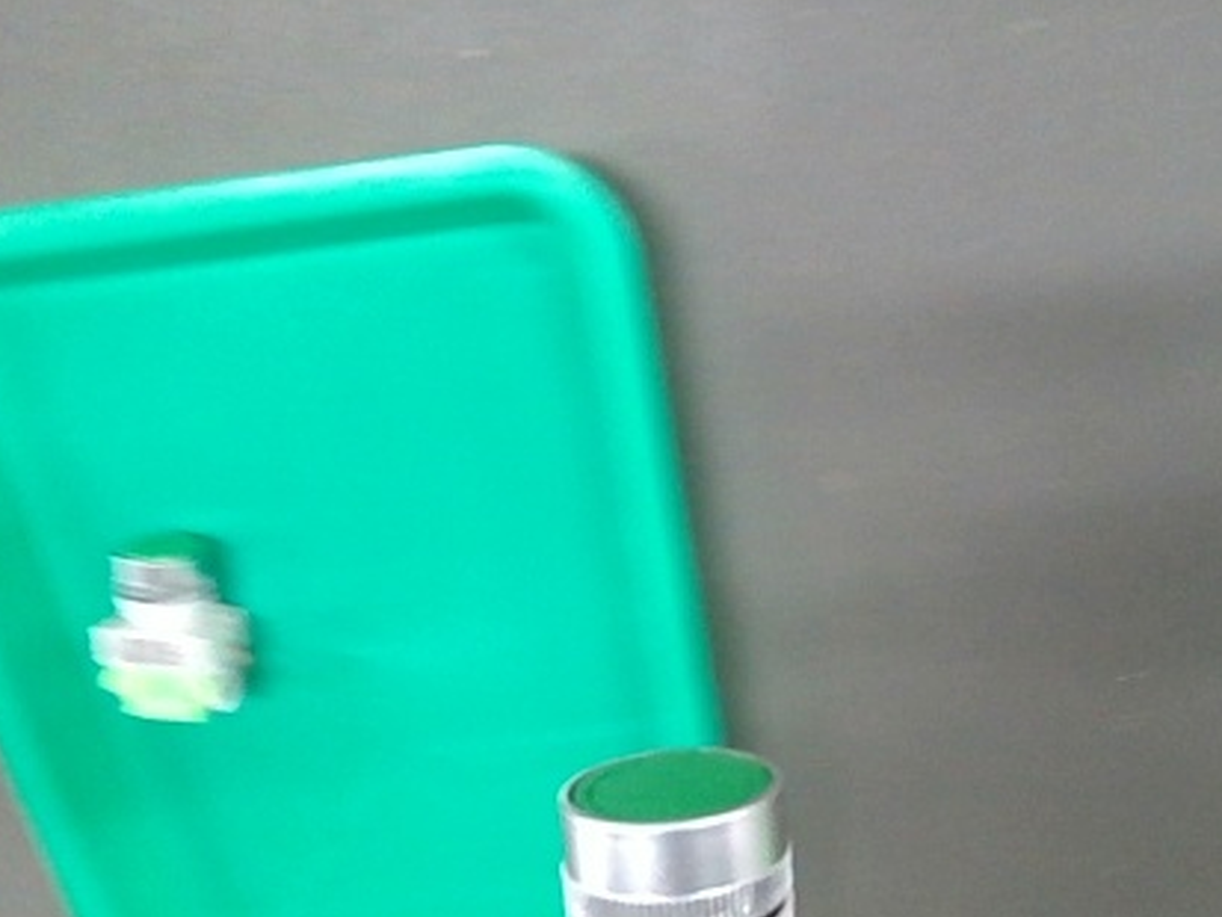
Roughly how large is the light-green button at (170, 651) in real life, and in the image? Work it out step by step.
Actual span ≈ 6.0 cm
Edges: (170, 557), (170, 720)
Span in pixels = 720 - 557 = 163 px
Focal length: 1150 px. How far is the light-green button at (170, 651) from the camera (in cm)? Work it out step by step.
Depth = focal length × actual span / span in pixels = 1150 × 6.0 / 163 = 42.3 cm
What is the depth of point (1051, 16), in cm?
33.8
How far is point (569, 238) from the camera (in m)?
0.350
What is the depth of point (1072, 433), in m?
0.389
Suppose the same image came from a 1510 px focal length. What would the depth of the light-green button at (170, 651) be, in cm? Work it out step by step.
Depth = focal length × actual span / span in pixels = 1510 × 6.0 / 163 = 55.6 cm
